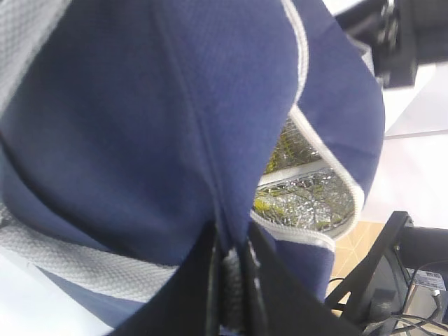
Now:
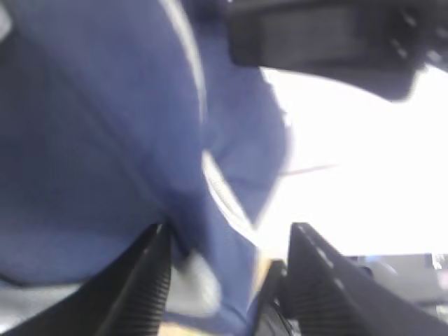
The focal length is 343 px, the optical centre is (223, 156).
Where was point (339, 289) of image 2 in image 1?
on the gripper
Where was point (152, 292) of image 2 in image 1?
on the gripper
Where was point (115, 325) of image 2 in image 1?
on the gripper
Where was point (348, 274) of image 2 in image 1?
on the gripper
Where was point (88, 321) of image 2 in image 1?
on the gripper
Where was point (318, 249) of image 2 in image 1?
on the gripper
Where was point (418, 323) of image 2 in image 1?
on the gripper
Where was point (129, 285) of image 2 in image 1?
on the gripper
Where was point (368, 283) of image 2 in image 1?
on the gripper
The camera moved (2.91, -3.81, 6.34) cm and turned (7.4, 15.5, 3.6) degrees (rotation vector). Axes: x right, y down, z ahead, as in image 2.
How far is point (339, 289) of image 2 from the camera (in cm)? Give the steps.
Same point in image 1: it moves with the camera, so can't triangulate
Depth by eye ≈ 7.8 cm
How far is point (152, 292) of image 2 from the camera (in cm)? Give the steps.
Same point in image 1: it moves with the camera, so can't triangulate
Depth by eye ≈ 9.6 cm
